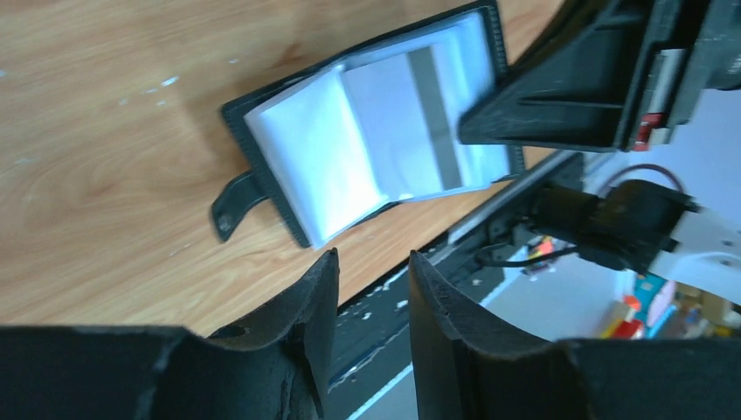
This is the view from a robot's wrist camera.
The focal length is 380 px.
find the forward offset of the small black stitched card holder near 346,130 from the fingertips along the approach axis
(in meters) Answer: 0.087 m
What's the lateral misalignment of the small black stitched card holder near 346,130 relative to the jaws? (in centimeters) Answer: left by 1.6 cm
